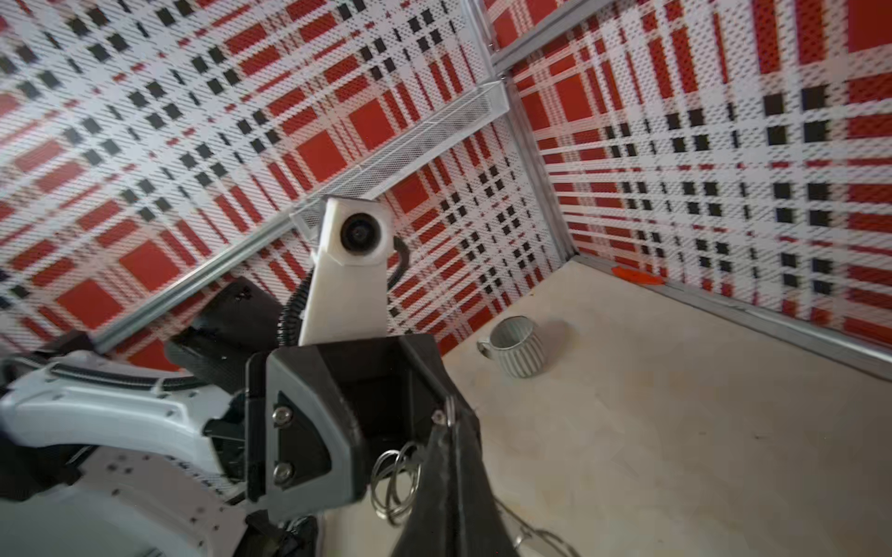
in the frame, does the grey ribbed ceramic mug at (503, 349) sit left or right of the red segment at (320, 153)?
=> right
Quick one: the red segment at (320, 153) narrower than 5 cm? (yes/no)
=> no
With the grey ribbed ceramic mug at (503, 349) as the reference, is the red segment at (320, 153) down or up on screen?
=> up
